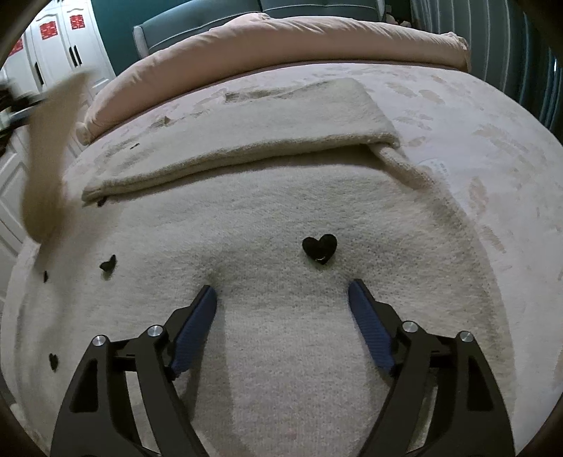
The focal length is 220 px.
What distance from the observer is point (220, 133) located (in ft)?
0.69

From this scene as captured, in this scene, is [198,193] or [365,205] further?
[198,193]

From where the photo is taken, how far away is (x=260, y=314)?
0.09 meters

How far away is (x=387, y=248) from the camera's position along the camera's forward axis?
0.317ft

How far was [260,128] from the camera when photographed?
0.20 metres

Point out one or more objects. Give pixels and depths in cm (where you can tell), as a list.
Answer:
- pink duvet roll (281,42)
- cream knitted sweater (281,218): 12.2 cm
- teal headboard (210,17)

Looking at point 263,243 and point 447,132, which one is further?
point 447,132

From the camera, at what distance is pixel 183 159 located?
0.592 feet

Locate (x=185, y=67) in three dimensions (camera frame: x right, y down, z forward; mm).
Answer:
(-294, -498, 472)

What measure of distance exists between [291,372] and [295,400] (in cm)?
1.3

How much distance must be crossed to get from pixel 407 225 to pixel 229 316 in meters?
0.10

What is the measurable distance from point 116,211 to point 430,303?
268 millimetres

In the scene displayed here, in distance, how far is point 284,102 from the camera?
0.24 m

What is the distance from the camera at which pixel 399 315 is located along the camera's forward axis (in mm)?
80

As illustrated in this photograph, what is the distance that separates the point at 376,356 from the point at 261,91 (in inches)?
13.94

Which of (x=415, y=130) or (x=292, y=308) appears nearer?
(x=292, y=308)

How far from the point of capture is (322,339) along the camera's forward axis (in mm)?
80

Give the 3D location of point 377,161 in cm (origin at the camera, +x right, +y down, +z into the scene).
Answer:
(6.9, -5.0, 14.1)
